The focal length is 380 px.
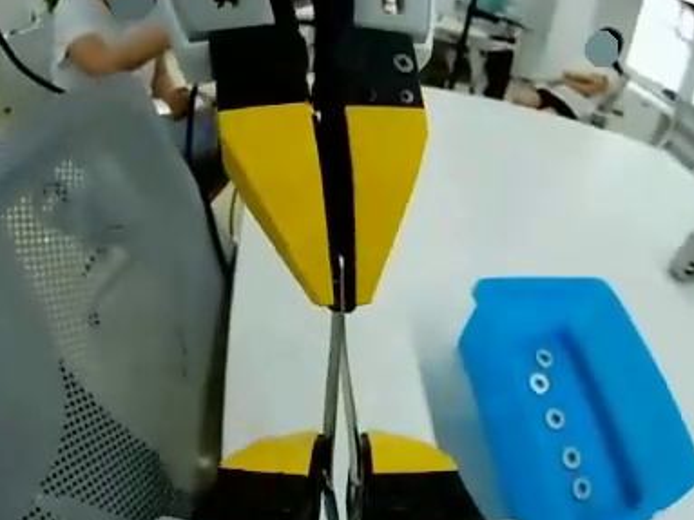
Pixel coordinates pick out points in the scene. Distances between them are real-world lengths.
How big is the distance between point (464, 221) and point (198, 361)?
0.874 ft

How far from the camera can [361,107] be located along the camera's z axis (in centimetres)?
8.2

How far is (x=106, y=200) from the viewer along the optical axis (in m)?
0.17

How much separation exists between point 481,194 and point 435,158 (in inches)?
3.17

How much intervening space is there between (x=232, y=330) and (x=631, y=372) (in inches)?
10.43

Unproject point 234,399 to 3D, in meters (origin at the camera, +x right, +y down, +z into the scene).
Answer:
(-0.062, 0.077, 0.195)

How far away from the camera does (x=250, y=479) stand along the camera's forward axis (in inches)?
2.81

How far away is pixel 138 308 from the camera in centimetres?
18.1

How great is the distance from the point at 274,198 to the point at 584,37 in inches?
165.76

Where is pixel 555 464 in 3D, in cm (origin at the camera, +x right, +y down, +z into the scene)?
(12.5, 12.3, 18.0)

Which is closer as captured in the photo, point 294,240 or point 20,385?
point 294,240

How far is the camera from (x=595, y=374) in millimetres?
227

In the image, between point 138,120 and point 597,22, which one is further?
point 597,22

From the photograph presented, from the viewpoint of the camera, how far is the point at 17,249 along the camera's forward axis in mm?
125

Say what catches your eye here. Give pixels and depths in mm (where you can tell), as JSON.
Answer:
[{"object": "thin metal tweezers", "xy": [337, 381]}, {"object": "blue container", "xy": [624, 381], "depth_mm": 200}]

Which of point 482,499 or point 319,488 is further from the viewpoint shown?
point 482,499

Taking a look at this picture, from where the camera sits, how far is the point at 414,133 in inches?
3.33

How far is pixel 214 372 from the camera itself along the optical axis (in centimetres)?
22.4
